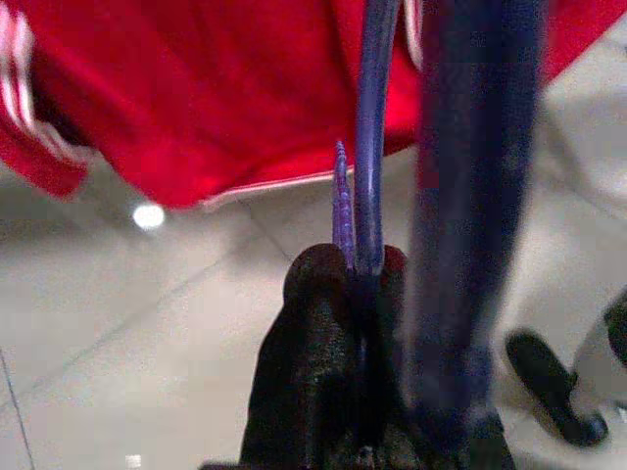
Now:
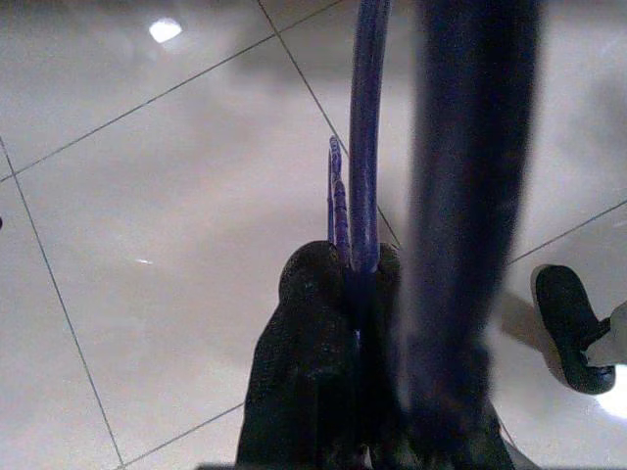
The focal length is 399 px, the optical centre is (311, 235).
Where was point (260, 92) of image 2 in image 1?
[257, 285]
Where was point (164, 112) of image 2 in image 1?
[168, 315]
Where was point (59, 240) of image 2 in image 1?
out of view
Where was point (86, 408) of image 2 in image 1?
out of view
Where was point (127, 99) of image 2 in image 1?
[132, 308]
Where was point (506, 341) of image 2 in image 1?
out of view
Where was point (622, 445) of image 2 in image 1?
out of view
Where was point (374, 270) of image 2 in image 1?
on the gripper
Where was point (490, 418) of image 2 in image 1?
on the gripper
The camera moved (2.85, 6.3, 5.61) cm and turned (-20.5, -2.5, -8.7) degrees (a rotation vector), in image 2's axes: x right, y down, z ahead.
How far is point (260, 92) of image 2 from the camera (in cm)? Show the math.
Same point in image 1: (257, 285)
Lens distortion: small
Corrected for the turn = (257, 285) rotated by (20.5, 2.5, 8.7) degrees = (278, 133)
Parallax in y = 133 − 92 = 41 px
Pixels from centre = 133 − 235 = -102 px
Depth = (focal length × move down − pixels from centre × move ahead) ÷ parallax = (399 × 6.3 − (-102) × 5.61) ÷ 41 = (2513.7 − (-572.22)) ÷ 41 = 3085.92 ÷ 41 = 75.3 cm
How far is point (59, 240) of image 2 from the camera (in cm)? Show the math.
Same point in image 1: out of view, so can't triangulate
Depth ≈ 73.5 cm
